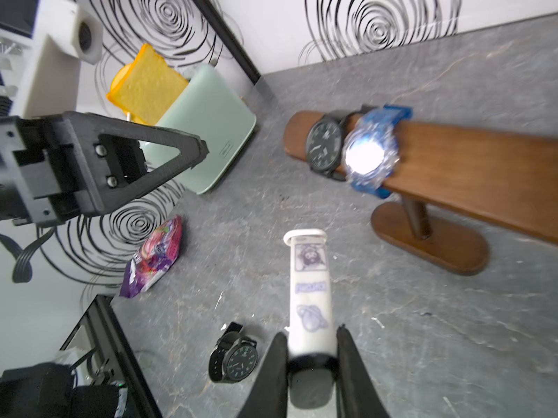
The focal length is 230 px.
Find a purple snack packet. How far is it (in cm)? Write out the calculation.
Location: (153, 257)
Edges: (140, 248), (167, 270)
Size in pixels = √((167 - 140)² + (270 - 248)²) = 35 px
Real size ≈ 7.2 cm
Depth = focal length · real size / size in pixels = 230 · 7.2 / 35 = 47.3 cm
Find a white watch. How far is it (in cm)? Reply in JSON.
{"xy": [310, 282], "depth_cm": 8.6}
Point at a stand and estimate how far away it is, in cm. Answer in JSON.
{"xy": [509, 169], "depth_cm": 12.4}
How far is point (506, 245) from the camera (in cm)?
23.2
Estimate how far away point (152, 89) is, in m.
0.421
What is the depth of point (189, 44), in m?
0.631
